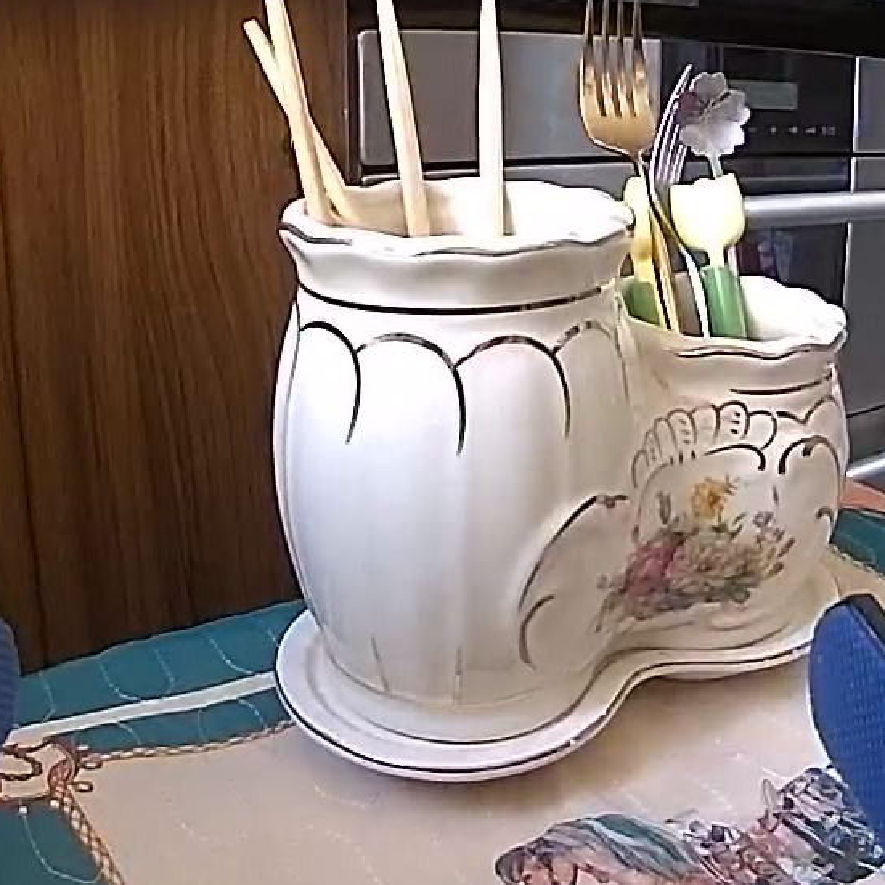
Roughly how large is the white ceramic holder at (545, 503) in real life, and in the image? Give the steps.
True size: about 14.7 cm
Opposite edges: (558, 188), (558, 752)
Size in pixels = 752 - 188 = 564 px
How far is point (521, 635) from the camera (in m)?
0.226
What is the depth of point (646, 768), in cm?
25.5
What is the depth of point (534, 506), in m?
0.215
